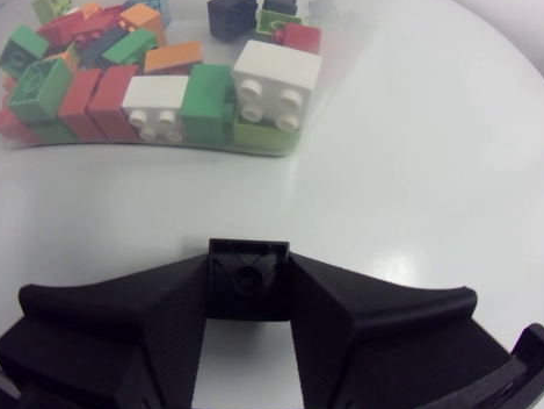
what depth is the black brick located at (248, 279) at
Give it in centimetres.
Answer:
approx. 10.2 cm
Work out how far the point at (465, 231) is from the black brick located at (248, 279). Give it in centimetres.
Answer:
approx. 14.4 cm
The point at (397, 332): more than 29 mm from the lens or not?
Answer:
yep
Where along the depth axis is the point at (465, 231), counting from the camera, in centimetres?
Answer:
approx. 14.1 cm
